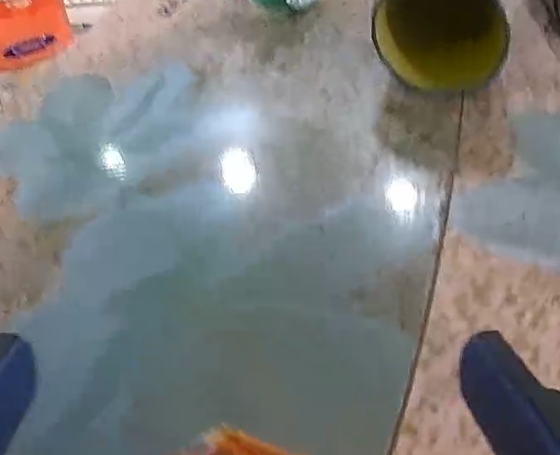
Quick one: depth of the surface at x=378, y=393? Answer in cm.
Around 22.1 centimetres.

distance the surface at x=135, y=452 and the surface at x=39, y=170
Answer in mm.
Around 239 millimetres.

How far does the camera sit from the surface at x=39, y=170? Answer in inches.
Around 14.2 inches.

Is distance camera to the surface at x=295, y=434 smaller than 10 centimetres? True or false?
False.

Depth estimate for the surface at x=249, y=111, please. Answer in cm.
Around 36.2 centimetres.

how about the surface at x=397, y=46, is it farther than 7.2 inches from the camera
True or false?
True.

